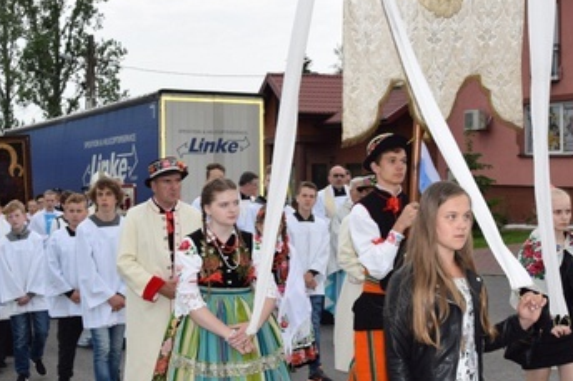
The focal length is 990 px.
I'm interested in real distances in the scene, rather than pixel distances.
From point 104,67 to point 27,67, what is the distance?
13.1 ft

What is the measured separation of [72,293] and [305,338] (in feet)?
7.08

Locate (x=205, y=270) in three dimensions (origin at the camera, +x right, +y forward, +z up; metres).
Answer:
(-0.44, 5.45, -0.44)

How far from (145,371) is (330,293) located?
16.5 ft

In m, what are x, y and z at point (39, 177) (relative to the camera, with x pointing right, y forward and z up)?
(-6.32, 25.53, 0.33)

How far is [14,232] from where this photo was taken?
33.7ft

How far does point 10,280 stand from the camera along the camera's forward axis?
32.7 ft

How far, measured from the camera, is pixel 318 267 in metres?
10.5

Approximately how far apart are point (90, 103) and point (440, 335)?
39.1 meters

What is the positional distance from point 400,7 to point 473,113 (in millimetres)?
26579

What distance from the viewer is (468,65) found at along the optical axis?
181 inches

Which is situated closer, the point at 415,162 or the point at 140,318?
the point at 415,162

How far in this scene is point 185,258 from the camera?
213 inches

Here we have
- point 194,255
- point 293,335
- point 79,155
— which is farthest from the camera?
point 79,155

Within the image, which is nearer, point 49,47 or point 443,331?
point 443,331

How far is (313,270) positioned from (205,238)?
4.85m

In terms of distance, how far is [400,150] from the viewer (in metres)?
5.50

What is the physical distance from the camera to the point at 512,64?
470 cm

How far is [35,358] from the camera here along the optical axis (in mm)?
10332

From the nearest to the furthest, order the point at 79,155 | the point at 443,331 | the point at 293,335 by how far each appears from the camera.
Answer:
the point at 443,331 < the point at 293,335 < the point at 79,155

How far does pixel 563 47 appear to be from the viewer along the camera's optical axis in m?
28.5

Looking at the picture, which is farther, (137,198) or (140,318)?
(137,198)

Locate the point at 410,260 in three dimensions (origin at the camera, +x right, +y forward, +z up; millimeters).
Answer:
(483, 3850, -273)
